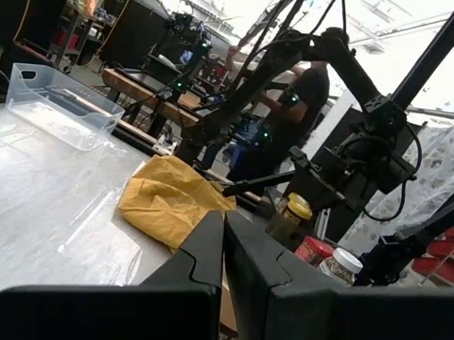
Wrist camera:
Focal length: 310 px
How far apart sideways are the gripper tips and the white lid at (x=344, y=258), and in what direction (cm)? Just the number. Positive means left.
-21.5
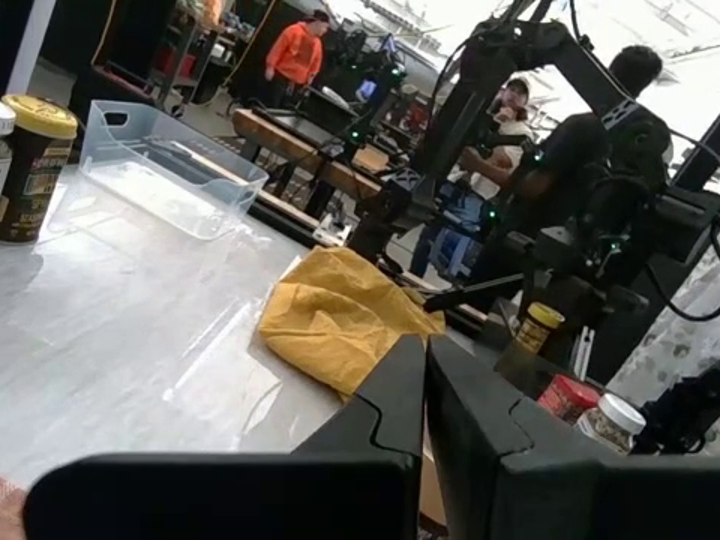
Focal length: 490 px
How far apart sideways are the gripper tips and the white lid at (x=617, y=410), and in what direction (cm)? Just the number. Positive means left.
-21.5
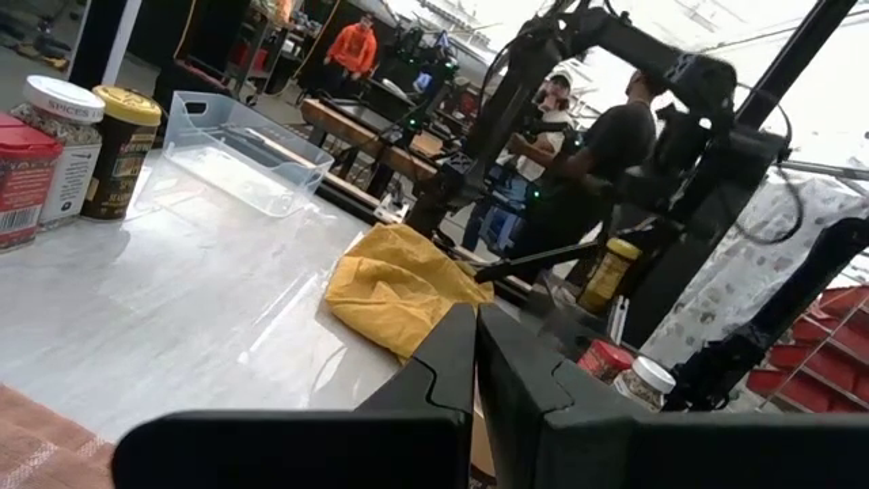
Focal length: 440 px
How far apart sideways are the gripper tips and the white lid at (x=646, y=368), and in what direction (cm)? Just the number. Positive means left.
-21.3
